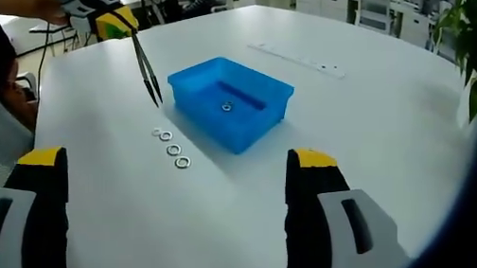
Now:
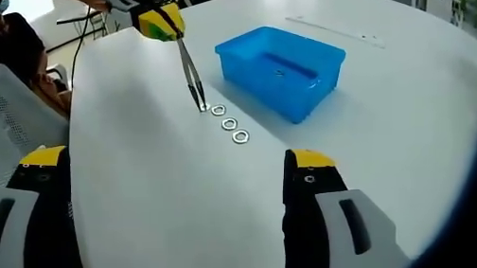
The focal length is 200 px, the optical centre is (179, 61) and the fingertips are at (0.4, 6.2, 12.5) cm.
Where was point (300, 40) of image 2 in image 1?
[252, 73]
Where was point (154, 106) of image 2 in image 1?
[109, 127]
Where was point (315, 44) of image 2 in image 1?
[266, 78]
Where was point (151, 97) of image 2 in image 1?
[106, 118]
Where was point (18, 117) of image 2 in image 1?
out of view
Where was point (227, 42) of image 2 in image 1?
[180, 72]
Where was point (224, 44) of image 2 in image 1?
[177, 75]
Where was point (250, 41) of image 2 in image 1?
[203, 71]
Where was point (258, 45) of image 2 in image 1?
[211, 76]
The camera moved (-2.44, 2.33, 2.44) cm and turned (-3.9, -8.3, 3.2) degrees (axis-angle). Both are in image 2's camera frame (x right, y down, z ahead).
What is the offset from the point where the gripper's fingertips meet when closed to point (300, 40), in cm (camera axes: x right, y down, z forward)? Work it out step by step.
Same point in image 1: (252, 73)
Lens distortion: too large to triangulate
Depth ≈ 27.0 cm
Right of the camera ≈ 18.9 cm
Down from the camera ≈ -3.4 cm
From the fingertips = (right, down, depth) - fingertips = (18.9, -3.4, 27.0) - (0.4, 6.2, 12.5) = (18.5, -9.6, 14.5) cm
If I closed now, would that point be between the fingertips? no
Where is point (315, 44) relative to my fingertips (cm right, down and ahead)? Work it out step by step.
Same point in image 1: (266, 78)
Lens distortion: too large to triangulate
Depth ≈ 24.3 cm
Right of the camera ≈ 20.0 cm
Down from the camera ≈ -2.6 cm
From the fingertips = (right, down, depth) - fingertips = (20.0, -2.6, 24.3) - (0.4, 6.2, 12.5) = (19.6, -8.8, 11.8) cm
If I closed now, would that point be between the fingertips? no
